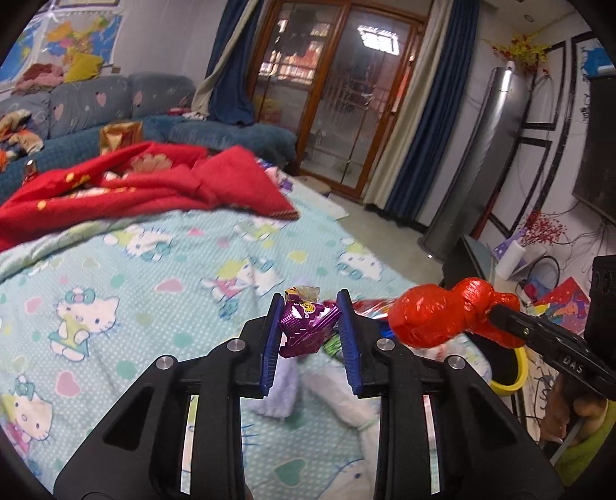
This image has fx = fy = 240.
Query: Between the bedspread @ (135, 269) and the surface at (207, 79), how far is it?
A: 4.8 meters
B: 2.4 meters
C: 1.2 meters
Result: B: 2.4 meters
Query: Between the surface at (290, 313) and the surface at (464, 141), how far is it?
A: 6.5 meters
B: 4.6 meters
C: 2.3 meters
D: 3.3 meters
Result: C: 2.3 meters
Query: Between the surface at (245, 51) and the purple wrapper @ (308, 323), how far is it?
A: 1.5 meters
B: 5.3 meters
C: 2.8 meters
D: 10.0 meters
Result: C: 2.8 meters
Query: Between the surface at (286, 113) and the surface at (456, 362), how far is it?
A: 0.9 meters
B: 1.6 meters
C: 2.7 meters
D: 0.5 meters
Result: C: 2.7 meters
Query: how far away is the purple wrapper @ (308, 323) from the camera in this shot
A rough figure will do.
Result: 0.1 meters.
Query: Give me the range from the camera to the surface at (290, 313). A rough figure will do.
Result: 0.1 meters.
